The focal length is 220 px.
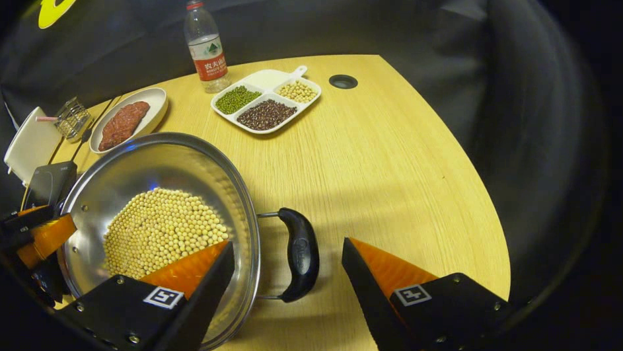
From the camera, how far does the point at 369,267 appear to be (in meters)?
0.11

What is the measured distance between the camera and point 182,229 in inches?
7.78

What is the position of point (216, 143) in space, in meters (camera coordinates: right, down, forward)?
(-0.135, -0.050, 0.277)

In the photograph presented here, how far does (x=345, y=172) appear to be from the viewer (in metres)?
0.24

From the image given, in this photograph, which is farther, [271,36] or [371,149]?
[271,36]

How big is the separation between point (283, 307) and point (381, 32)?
60.6 cm

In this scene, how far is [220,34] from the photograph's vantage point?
356 mm

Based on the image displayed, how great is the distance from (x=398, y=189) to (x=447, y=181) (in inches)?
2.96

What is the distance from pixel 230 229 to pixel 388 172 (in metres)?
0.19

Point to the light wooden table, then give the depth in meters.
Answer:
(383,160), 0.251 meters

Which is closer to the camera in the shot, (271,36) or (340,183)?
(340,183)

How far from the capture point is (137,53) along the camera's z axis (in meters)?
0.31

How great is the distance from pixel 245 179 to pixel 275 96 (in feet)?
0.54

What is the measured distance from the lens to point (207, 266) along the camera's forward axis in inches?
4.06

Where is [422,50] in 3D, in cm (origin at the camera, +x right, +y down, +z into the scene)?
(30.9, -35.6, 40.9)

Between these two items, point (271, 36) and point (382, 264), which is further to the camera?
point (271, 36)

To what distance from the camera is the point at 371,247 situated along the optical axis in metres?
0.13

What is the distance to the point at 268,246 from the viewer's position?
193mm
